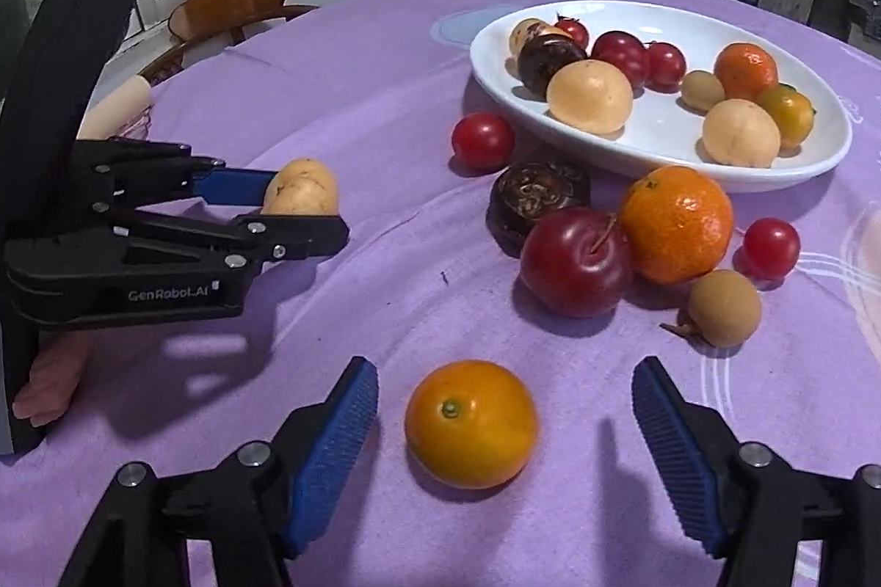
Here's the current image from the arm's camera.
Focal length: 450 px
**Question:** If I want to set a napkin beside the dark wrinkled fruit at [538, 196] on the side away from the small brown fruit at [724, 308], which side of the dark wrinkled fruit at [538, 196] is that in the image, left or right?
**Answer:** Left.

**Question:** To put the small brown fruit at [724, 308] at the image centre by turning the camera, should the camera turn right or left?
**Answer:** Right.

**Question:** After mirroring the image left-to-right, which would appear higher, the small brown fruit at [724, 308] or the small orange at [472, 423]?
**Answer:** The small brown fruit.

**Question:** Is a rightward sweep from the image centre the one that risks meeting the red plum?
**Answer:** Yes.

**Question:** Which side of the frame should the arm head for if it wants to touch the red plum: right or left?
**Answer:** Right.

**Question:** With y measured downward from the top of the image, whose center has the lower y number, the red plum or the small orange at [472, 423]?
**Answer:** The red plum.

